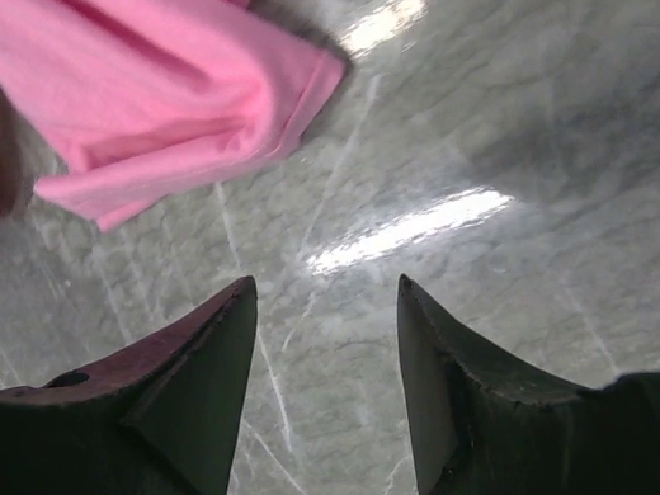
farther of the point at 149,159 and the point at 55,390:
The point at 149,159
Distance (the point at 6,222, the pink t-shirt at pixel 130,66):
19.8 cm
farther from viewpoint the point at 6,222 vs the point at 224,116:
The point at 6,222
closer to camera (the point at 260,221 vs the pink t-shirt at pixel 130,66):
The pink t-shirt at pixel 130,66
